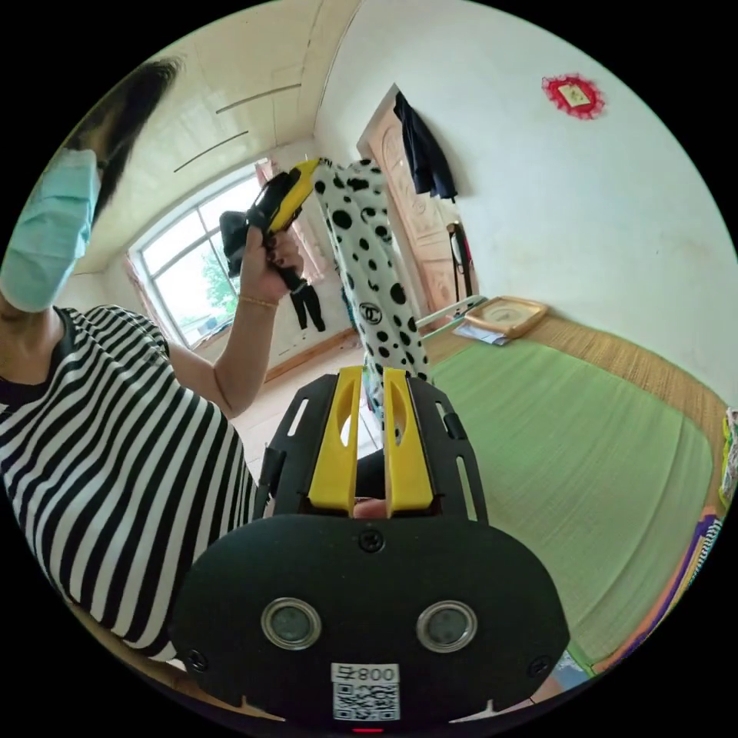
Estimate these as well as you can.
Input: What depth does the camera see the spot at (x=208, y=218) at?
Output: I'd estimate 212.3 centimetres.
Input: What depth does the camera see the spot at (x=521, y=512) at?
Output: I'd estimate 34.5 centimetres.
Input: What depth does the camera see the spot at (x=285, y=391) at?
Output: I'd estimate 276.6 centimetres.
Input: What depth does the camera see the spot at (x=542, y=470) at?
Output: I'd estimate 39.5 centimetres.
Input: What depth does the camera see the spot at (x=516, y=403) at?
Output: I'd estimate 59.5 centimetres.
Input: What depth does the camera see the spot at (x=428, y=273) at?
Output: I'd estimate 190.6 centimetres.
